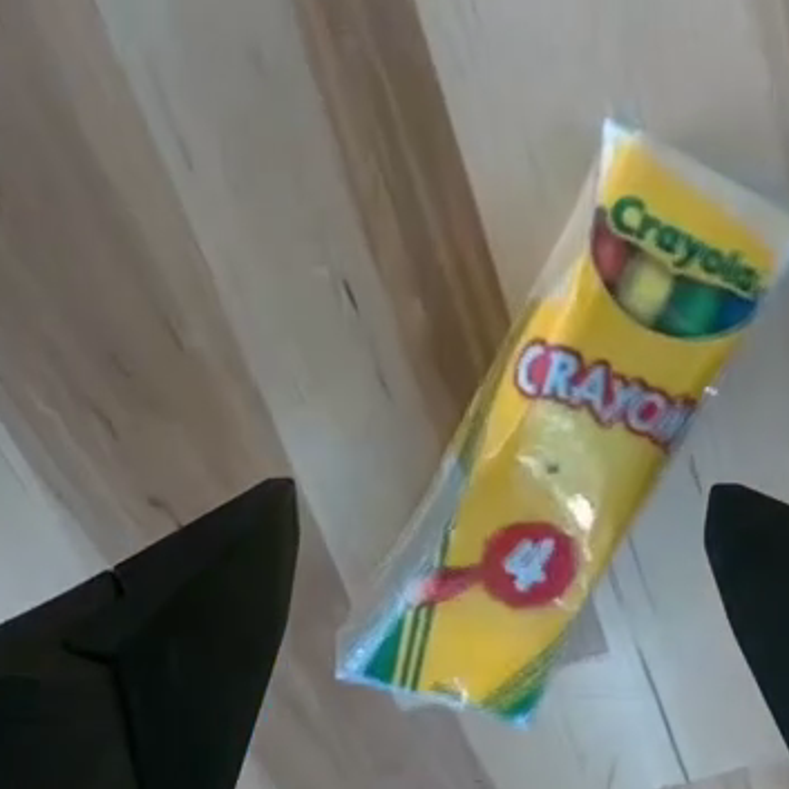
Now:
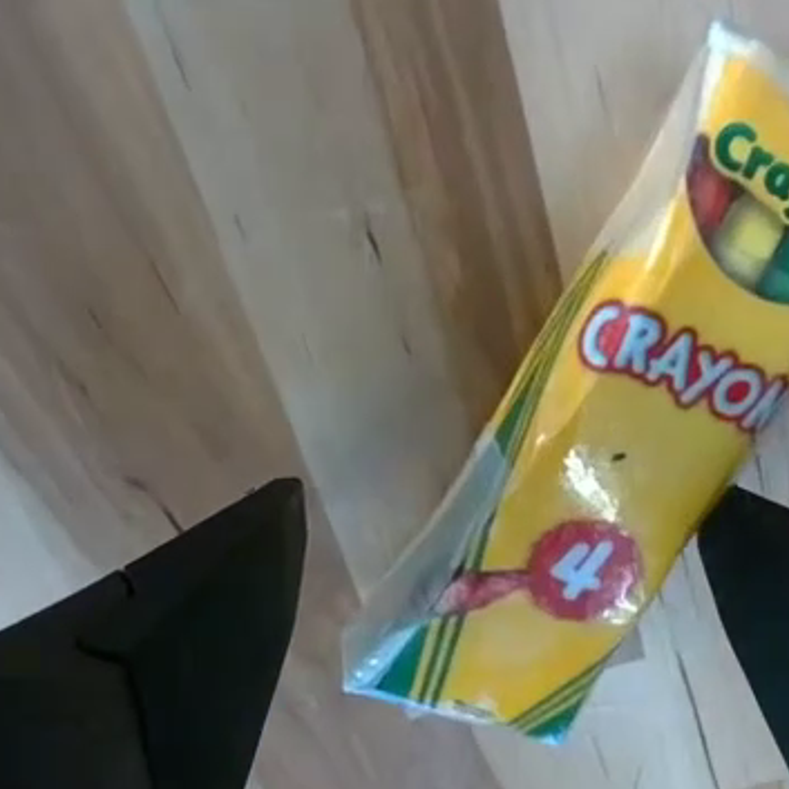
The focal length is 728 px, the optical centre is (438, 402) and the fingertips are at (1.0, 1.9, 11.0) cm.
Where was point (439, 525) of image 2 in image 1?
[414, 534]
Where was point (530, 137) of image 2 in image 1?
[477, 204]
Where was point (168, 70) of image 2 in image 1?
[176, 156]
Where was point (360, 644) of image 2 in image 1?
[350, 639]
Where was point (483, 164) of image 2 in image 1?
[438, 227]
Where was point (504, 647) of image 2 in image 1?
[469, 634]
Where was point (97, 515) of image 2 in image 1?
[122, 532]
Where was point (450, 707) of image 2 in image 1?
[428, 690]
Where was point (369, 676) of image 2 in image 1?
[356, 664]
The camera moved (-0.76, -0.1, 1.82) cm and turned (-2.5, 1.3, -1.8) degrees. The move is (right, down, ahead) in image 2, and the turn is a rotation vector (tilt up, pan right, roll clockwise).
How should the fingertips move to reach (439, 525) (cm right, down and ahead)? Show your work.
Match in image 1: (414, 534)
Lens distortion: small
Corrected for the turn = (414, 534) rotated by (2.5, -1.3, 1.8) degrees = (394, 500)
Shift in x = 394 - 439 = -45 px
Pixels from centre = 394 - 438 = -44 px
Depth = (focal length · move right - pixels from centre · move ahead) / shift = (728 · (-0.76) - (-44) · 1.82) / (-45) = (-553.28 - (-80.08)) / (-45) = -473.2 / (-45) = 10.5 cm
Right of the camera = (x - centre x) · depth / focal length = (439 - 438) · 10.5 / 728 = 0.0 cm
Down from the camera = (y - centre y) · depth / focal length = (525 - 402) · 10.5 / 728 = 1.8 cm
Offset = (right, down, depth) - fingertips = (0.0, 1.8, 10.5) - (1.0, 1.9, 11.0) = (-1.0, -0.1, -0.5) cm
Between the fingers? yes
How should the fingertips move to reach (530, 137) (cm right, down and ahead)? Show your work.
Match in image 1: (477, 204)
Lens distortion: small
Corrected for the turn = (477, 204) rotated by (2.5, -1.3, 1.8) degrees = (468, 171)
Shift in x = 468 - 530 = -62 px
Pixels from centre = 468 - 438 = 30 px
Depth = (focal length · move right - pixels from centre · move ahead) / shift = (728 · (-0.76) - 30 · 1.82) / (-62) = (-553.28 - 54.6) / (-62) = -607.88 / (-62) = 9.8 cm
Right of the camera = (x - centre x) · depth / focal length = (530 - 438) · 9.8 / 728 = 1.2 cm
Down from the camera = (y - centre y) · depth / focal length = (137 - 402) · 9.8 / 728 = -3.6 cm
Offset = (right, down, depth) - fingertips = (1.2, -3.6, 9.8) - (1.0, 1.9, 11.0) = (0.2, -5.5, -1.2) cm
Between the fingers? no
